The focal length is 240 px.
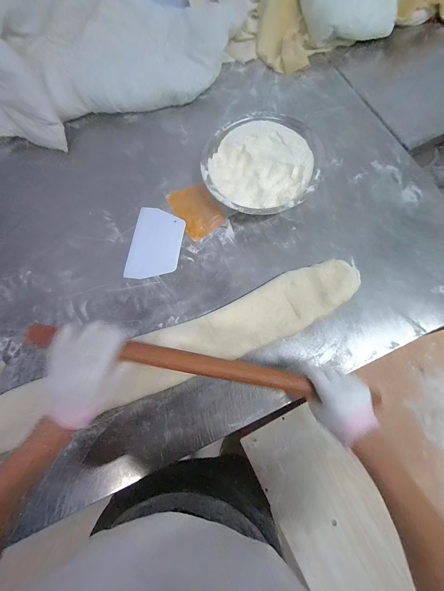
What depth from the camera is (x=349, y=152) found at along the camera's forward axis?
0.656 metres

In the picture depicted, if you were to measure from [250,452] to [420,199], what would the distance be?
2.428 feet

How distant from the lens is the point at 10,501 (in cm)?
46.9

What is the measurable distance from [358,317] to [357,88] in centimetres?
70.2

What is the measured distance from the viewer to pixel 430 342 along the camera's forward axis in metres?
0.582

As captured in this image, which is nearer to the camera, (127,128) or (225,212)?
(225,212)

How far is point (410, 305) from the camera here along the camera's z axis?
542 mm

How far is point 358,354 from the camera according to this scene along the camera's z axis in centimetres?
50.5

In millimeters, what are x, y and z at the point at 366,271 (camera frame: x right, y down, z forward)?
(336, -55, 566)

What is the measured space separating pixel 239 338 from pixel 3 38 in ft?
3.139

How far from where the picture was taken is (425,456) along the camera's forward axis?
515 millimetres

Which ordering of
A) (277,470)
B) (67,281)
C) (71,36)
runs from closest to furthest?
1. (277,470)
2. (67,281)
3. (71,36)

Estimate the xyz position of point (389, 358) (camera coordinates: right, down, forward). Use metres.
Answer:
(0.397, 0.150, 0.576)

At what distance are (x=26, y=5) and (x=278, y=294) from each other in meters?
0.967

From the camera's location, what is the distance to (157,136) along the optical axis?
2.288 ft

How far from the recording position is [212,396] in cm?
50.4

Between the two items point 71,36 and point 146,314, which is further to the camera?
point 71,36

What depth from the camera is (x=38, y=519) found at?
1.489 feet

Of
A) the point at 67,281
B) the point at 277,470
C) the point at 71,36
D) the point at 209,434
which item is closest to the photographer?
the point at 209,434

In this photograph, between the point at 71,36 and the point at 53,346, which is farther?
the point at 71,36

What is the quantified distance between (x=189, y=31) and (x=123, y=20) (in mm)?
203

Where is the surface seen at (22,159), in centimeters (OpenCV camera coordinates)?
(-59.0, -40.4, 72.1)

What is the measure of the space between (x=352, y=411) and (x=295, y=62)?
976 millimetres
